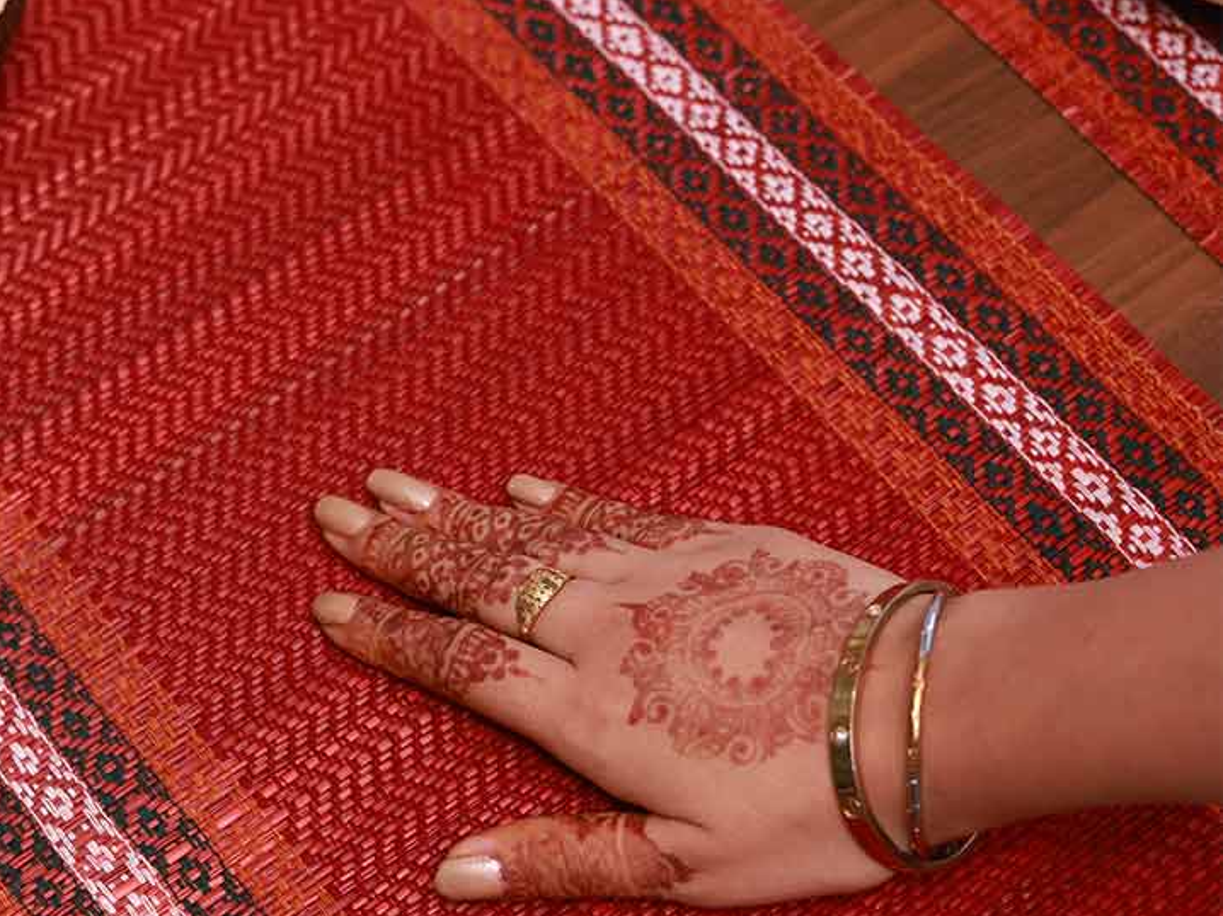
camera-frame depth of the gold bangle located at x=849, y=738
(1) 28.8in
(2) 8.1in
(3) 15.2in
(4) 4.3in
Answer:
(1) 28.8in
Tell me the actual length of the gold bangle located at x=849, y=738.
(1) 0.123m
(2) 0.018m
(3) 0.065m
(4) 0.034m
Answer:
(3) 0.065m
